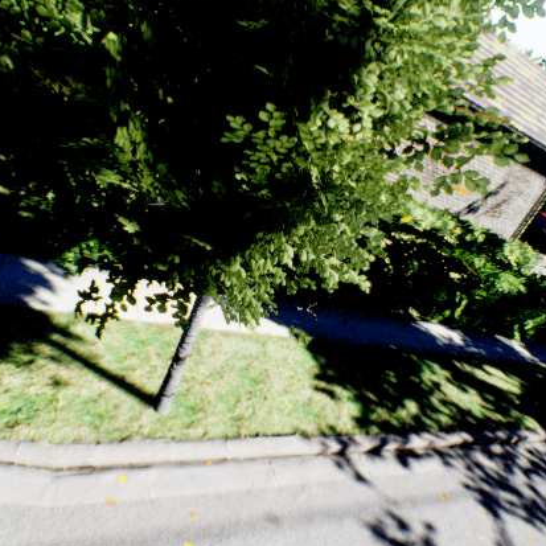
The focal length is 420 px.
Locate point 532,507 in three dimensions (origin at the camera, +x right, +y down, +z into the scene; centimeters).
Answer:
(374, 337, 585)

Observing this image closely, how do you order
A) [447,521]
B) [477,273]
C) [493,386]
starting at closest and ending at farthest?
1. [447,521]
2. [493,386]
3. [477,273]

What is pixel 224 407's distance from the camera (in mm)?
5067

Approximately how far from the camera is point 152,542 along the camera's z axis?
3624 mm

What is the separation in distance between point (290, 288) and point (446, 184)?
1439 millimetres

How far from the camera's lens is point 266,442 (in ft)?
16.0

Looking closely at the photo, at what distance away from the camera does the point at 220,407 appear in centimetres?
504

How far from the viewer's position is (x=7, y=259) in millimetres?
5844

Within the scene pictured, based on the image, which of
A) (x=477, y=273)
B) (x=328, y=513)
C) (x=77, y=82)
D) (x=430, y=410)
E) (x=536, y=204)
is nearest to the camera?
(x=328, y=513)

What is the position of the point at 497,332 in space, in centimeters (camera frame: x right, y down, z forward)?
(618, 164, 1123)

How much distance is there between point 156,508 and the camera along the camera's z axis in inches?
153

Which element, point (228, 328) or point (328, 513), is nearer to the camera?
point (328, 513)

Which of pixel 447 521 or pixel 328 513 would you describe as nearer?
pixel 328 513

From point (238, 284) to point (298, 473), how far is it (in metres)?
2.99

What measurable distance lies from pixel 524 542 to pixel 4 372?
253 inches

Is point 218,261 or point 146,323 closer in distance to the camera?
point 218,261

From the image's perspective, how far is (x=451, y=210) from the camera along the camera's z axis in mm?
13292

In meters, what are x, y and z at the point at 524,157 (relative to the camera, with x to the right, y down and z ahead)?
(1.75, -0.80, 2.85)

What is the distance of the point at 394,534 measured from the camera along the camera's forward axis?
4584 mm

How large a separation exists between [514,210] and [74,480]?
49.5ft

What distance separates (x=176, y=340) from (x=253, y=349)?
1.14m

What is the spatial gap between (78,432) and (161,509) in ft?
3.49

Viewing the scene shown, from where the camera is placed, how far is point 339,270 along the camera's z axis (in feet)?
7.33
